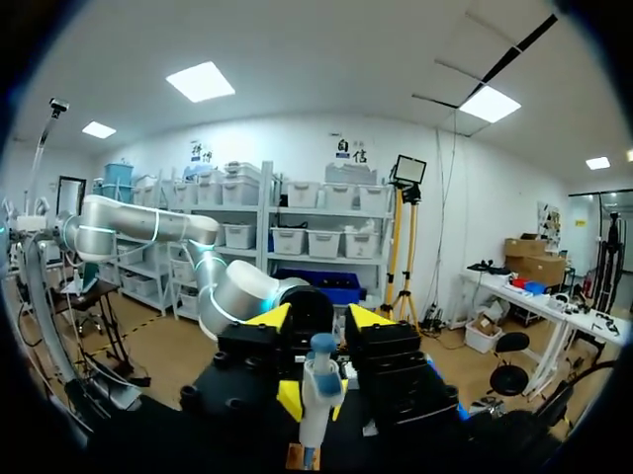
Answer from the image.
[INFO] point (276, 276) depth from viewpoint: 7 feet
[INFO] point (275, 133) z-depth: 8 feet
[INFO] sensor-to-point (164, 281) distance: 7 feet
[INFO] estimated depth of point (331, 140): 8 feet
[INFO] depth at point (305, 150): 8 feet
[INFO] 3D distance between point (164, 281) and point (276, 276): 5 feet
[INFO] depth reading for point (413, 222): 6 feet
